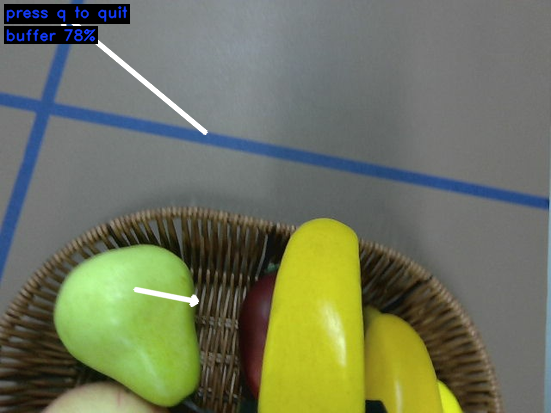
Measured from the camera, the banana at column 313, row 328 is 151 millimetres away.
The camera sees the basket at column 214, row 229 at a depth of 255 millimetres.
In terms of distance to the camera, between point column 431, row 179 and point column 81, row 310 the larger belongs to point column 431, row 179.
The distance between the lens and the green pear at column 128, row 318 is 206 millimetres.
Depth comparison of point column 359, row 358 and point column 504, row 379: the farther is point column 504, row 379.
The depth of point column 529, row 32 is 347 millimetres.
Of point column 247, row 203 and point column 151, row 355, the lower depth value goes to point column 151, row 355.
